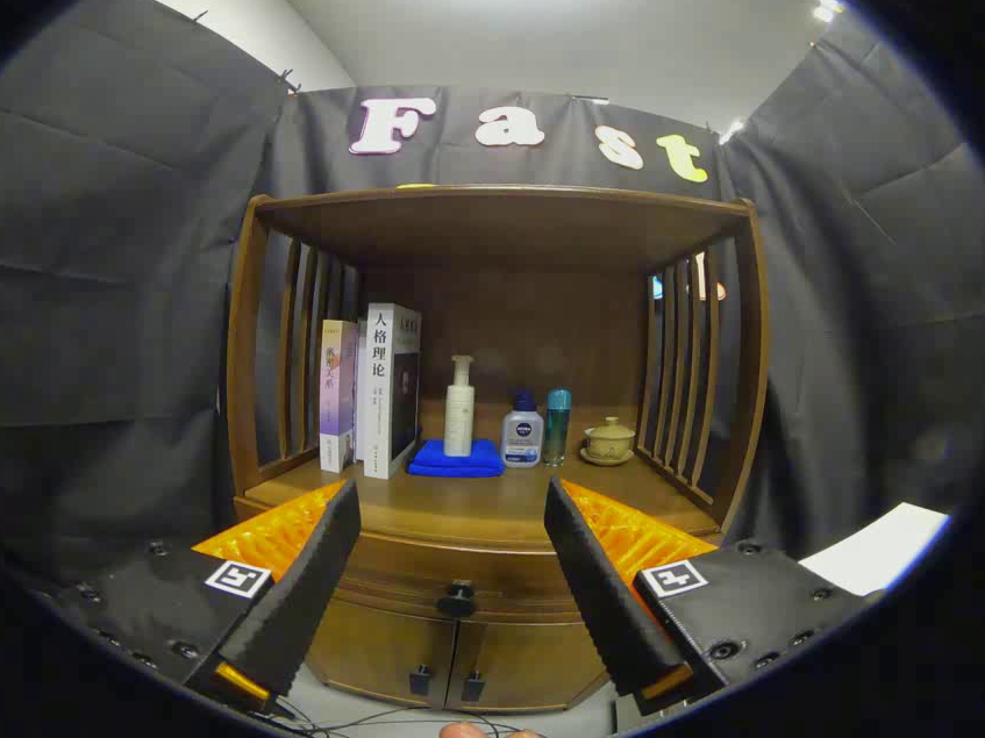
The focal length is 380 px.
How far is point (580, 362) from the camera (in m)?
0.67
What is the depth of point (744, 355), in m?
0.31
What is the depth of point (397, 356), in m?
0.52
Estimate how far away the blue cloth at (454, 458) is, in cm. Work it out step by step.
Real span ~ 12.7 cm
Edges: (413, 458), (500, 458)
Apparent span = 500 - 413 = 87 px
Depth = focal length * real span / apparent span = 380 * 12.7 / 87 = 55.5 cm
